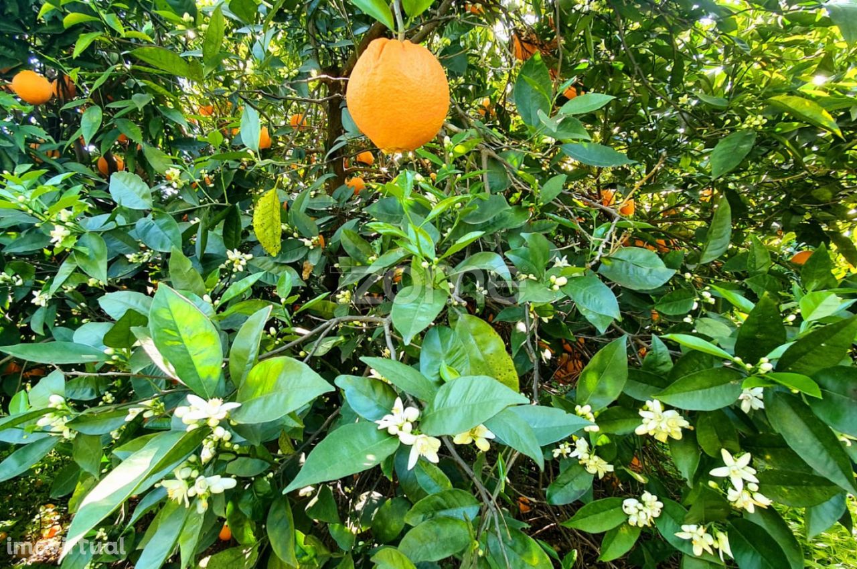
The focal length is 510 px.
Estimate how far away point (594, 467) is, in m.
0.407
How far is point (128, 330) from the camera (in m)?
0.401
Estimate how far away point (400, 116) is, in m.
0.461
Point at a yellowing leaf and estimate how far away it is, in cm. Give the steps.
Position in the image: (268, 223)
Endpoints: (266, 193), (270, 254)
Size in the image = √((270 − 266)² + (254 − 193)²) = 61 px
True size ≈ 6.9 cm
Distance from the camera = focal length × true size ÷ size in the image = 510 × 6.9 ÷ 61 = 57.7 cm
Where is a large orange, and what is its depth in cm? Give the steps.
Position in the image: (398, 94)
Endpoints: (386, 39), (408, 150)
Size in the image = √((408 − 386)² + (150 − 39)²) = 113 px
True size ≈ 10.4 cm
Distance from the camera = focal length × true size ÷ size in the image = 510 × 10.4 ÷ 113 = 46.9 cm
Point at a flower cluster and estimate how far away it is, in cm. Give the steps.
Position in the image: (407, 434)
Endpoints: (391, 410), (435, 462)
Size in the image = √((435 − 391)² + (462 − 410)²) = 68 px
True size ≈ 4.4 cm
Distance from the camera = focal length × true size ÷ size in the image = 510 × 4.4 ÷ 68 = 33.0 cm
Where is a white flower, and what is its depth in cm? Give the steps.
Position in the image: (204, 412)
Endpoints: (176, 415), (240, 405)
Size in the image = √((240 − 176)² + (415 − 405)²) = 65 px
True size ≈ 4.0 cm
Distance from the camera = focal length × true size ÷ size in the image = 510 × 4.0 ÷ 65 = 31.4 cm
